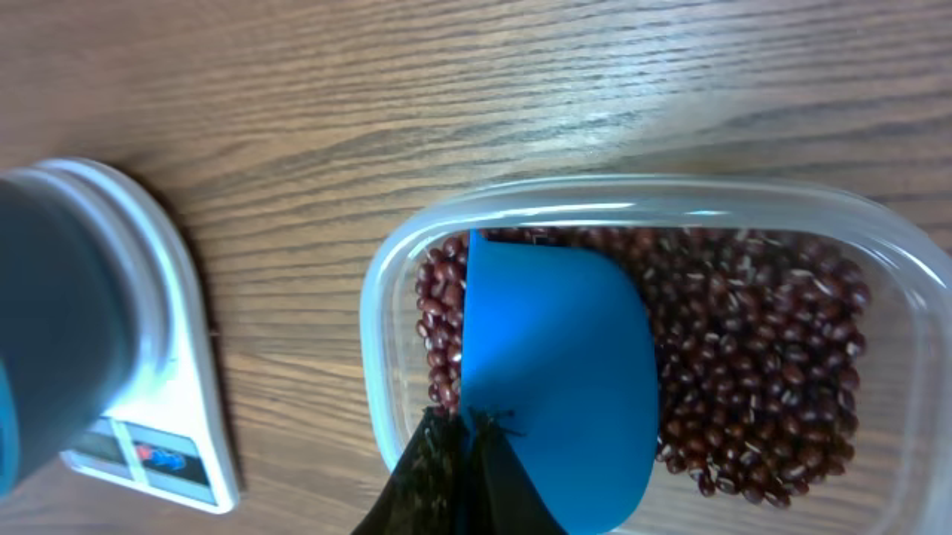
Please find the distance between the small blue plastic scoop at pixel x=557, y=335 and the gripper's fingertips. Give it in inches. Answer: 1.3
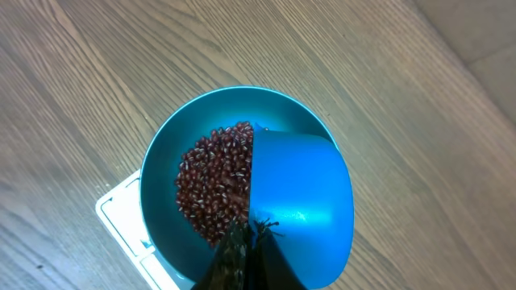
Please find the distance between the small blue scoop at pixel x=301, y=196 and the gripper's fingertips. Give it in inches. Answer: 1.1
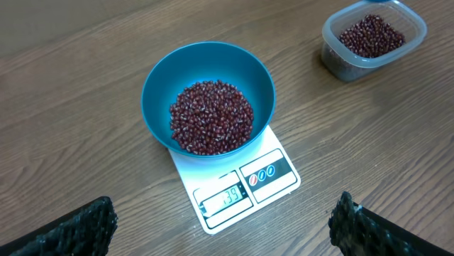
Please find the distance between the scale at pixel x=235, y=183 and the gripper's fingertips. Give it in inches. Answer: 9.3
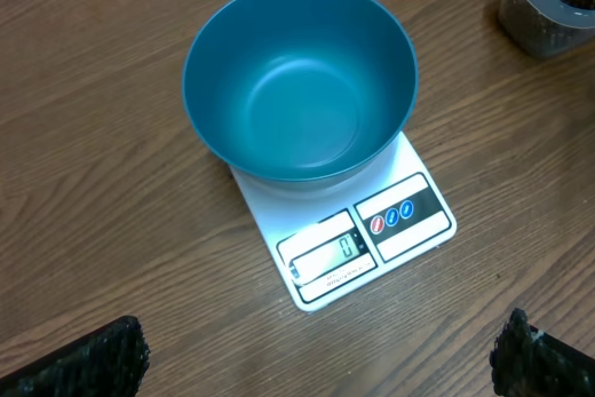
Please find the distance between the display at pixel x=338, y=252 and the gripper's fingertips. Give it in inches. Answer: 8.4
